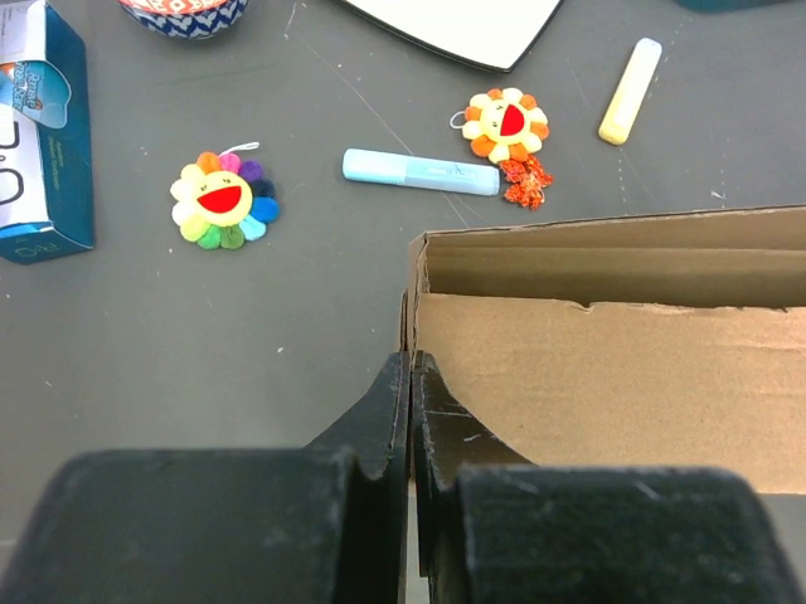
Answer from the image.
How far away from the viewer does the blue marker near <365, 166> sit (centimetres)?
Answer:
36.0 centimeters.
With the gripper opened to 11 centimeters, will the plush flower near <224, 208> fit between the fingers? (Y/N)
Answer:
Y.
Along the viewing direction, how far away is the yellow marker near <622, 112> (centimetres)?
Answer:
40.4 centimeters.
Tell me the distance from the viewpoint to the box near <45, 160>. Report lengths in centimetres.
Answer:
31.3 centimeters.
